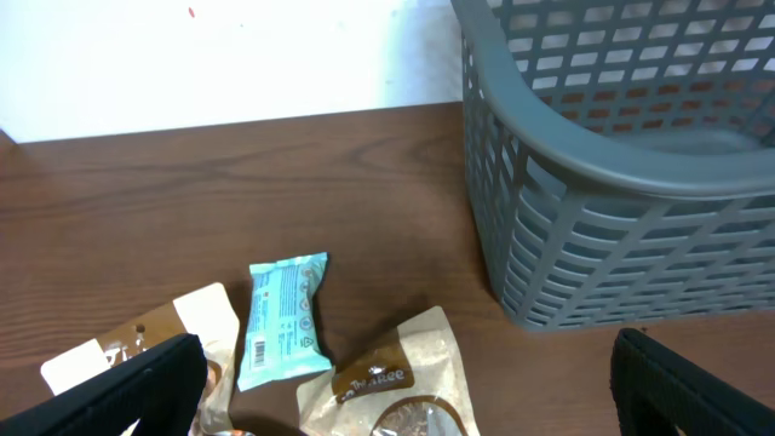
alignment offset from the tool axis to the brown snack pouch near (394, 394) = 0 cm to the right, 19 cm down
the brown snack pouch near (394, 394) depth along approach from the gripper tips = 15 cm
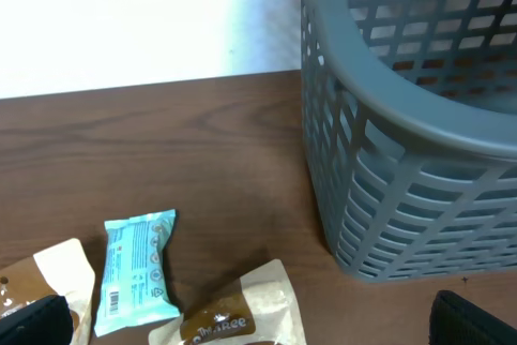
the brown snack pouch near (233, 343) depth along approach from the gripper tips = 14 cm
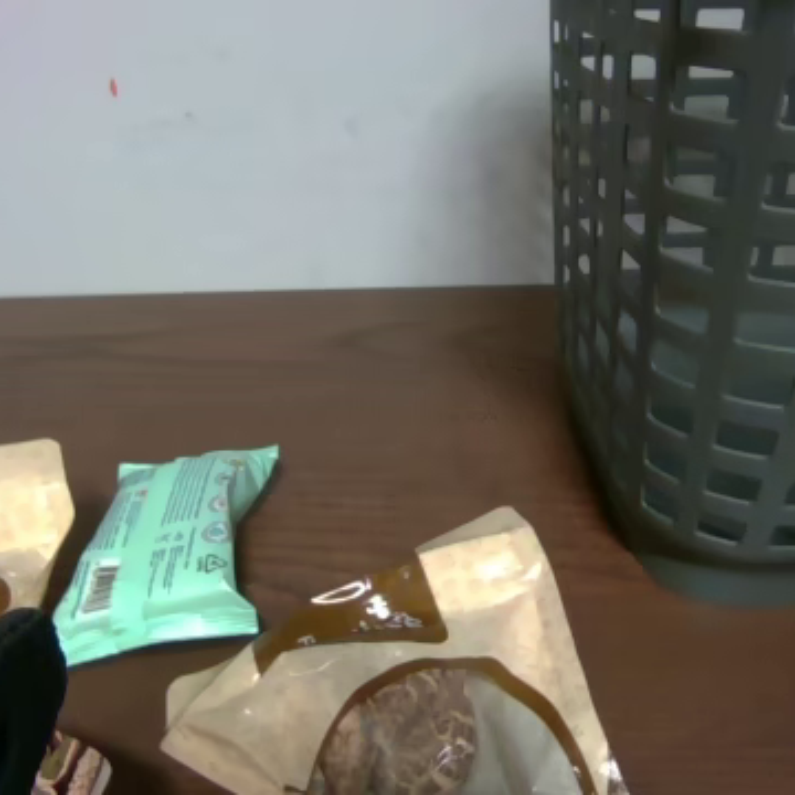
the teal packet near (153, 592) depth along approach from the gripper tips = 15 cm
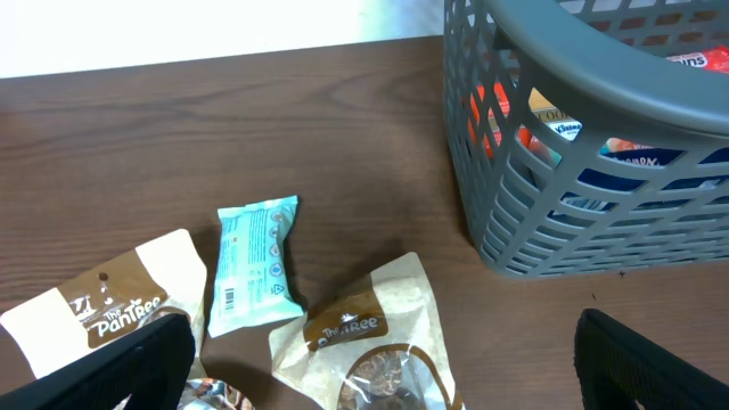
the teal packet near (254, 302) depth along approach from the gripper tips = 18 cm
